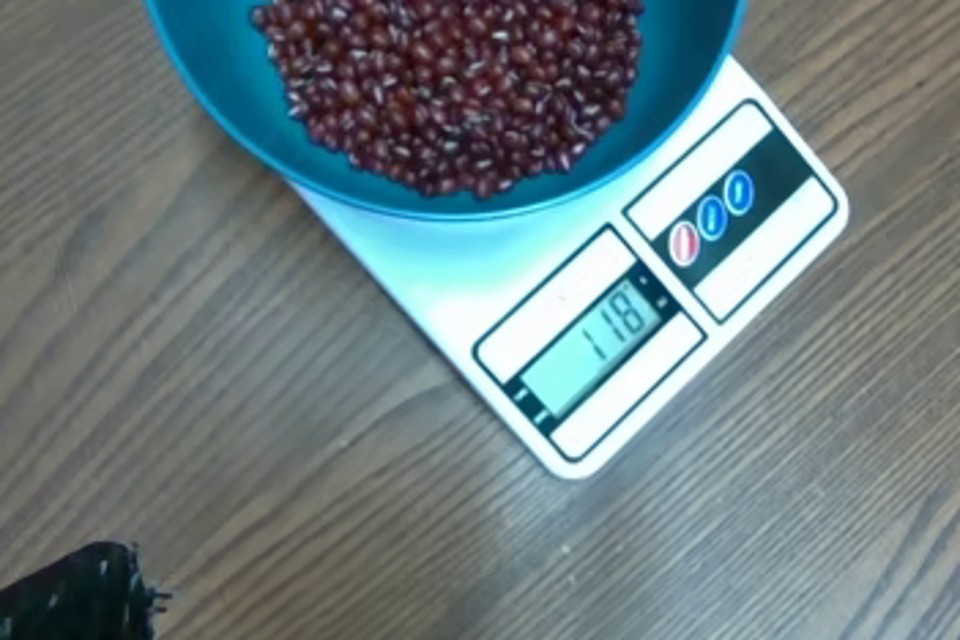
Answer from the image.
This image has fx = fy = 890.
Tell me how much farther the gripper must advance to line up with the white scale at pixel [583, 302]. Give it in inches. A rough figure will do. 8
